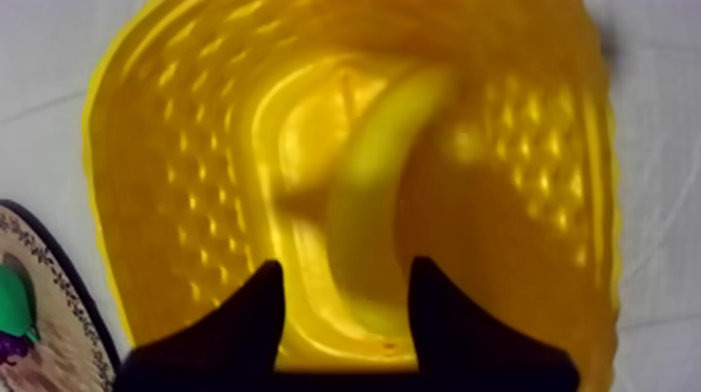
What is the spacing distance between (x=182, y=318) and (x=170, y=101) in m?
0.096

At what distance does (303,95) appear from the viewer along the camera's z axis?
0.675 ft

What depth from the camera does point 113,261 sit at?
0.418ft

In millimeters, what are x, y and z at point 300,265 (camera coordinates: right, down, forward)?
(-33, 37, 219)

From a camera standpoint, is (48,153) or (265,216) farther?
(48,153)

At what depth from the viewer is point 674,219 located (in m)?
0.191

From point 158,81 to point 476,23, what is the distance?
0.129 meters

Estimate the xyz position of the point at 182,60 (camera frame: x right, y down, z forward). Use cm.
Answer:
(-7.4, -5.6, 14.9)

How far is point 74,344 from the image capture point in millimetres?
277

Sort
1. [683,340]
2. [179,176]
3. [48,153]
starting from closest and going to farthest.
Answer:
[179,176] → [683,340] → [48,153]

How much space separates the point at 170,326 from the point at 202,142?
8.9 centimetres

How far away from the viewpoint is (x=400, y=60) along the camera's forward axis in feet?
0.633

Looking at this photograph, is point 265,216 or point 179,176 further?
point 265,216

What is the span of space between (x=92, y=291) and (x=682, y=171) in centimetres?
42.5

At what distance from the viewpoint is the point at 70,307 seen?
0.860ft

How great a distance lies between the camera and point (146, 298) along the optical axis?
143 millimetres

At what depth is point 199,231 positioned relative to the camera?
0.184m
